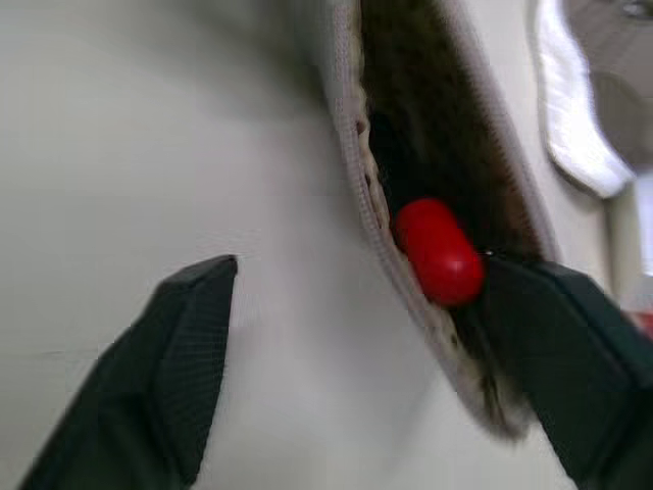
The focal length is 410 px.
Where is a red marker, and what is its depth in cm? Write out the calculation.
Location: (439, 250)
Endpoints: (415, 200), (465, 302)
Apparent size = √((465 - 415)² + (302 - 200)²) = 114 px
Real size ≈ 2.9 cm
Distance = focal length × real size / apparent size = 410 × 2.9 / 114 = 10.4 cm
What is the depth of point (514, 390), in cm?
9.3
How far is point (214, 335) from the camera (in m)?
0.082
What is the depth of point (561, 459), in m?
0.072
